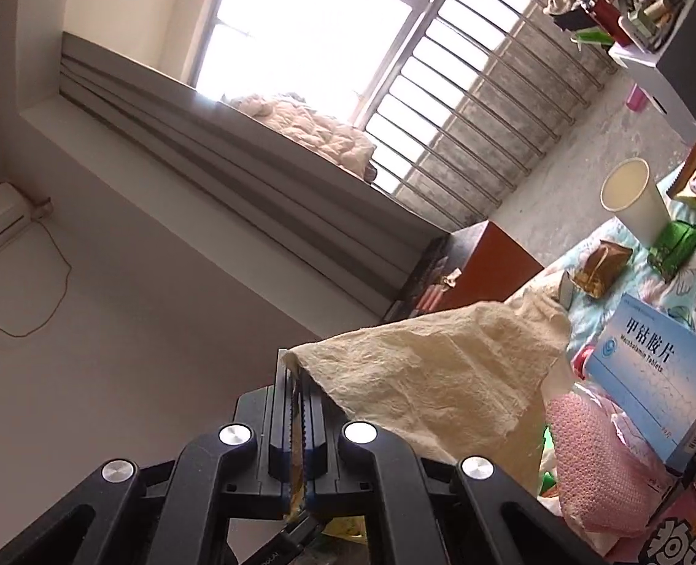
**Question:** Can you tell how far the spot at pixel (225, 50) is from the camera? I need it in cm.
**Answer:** 240.3 centimetres

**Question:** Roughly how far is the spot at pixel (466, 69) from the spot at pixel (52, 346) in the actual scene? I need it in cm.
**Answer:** 267.8 centimetres

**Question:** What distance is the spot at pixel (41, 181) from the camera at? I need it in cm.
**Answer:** 145.9 centimetres

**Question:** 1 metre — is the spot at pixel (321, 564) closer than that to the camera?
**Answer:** no

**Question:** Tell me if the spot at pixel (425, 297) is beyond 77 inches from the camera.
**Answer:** no

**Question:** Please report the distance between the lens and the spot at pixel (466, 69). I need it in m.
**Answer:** 1.903 metres

